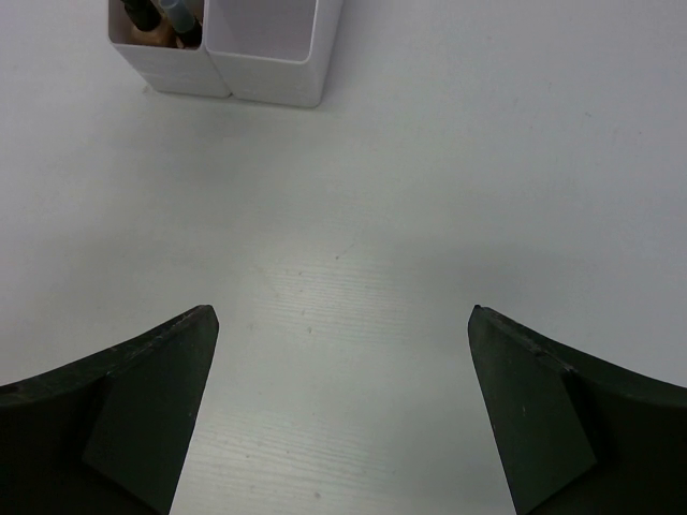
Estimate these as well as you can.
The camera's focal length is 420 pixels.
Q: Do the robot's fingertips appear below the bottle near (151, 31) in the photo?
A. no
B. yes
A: B
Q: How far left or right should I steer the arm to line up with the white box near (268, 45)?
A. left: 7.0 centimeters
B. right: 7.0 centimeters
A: A
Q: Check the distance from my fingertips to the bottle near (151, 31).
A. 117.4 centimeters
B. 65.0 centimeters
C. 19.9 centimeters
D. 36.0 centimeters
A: D
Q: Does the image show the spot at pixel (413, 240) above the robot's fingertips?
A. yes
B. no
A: A
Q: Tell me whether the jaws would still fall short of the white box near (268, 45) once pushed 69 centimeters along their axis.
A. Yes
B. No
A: B
